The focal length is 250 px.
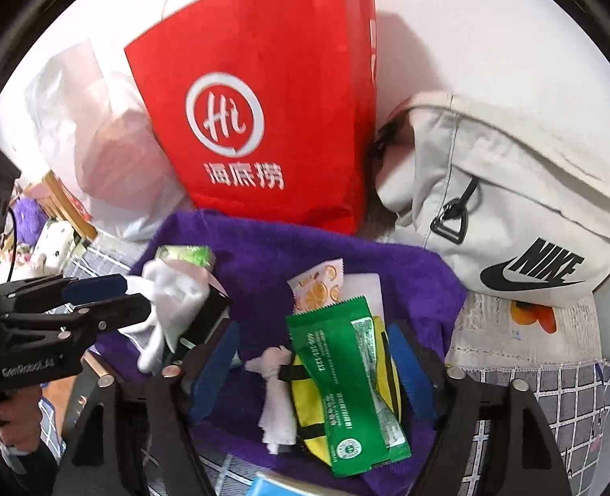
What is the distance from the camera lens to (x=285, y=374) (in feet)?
0.486

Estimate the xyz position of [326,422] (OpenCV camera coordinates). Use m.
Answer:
(0.013, 0.114, 0.130)

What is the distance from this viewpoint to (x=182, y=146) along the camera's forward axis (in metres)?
0.230

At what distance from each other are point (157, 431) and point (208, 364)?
3.6 cm

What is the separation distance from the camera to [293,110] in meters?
0.166

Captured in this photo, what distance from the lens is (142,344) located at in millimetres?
205

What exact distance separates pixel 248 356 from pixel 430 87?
1.108ft

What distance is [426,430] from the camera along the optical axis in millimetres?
122

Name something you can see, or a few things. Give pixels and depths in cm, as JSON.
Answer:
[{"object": "knotted white cloth", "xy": [275, 386], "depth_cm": 15.7}, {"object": "white Nike bag", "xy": [508, 211], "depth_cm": 14.7}, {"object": "green packet", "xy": [349, 386], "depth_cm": 13.5}, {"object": "yellow pouch", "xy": [305, 409], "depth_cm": 14.0}, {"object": "red bag", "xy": [261, 107], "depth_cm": 17.0}]

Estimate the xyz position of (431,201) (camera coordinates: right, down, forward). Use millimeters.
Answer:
(113, -43, 197)

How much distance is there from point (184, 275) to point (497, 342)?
0.316m

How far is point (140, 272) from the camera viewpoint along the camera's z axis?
9.81 inches

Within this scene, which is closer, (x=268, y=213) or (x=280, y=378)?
(x=280, y=378)

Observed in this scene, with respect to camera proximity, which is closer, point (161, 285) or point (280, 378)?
point (280, 378)

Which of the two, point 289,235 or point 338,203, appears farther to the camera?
point 289,235

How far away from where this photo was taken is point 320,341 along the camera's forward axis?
14.7cm

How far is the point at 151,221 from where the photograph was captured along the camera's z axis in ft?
0.985

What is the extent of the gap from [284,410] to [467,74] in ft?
1.185
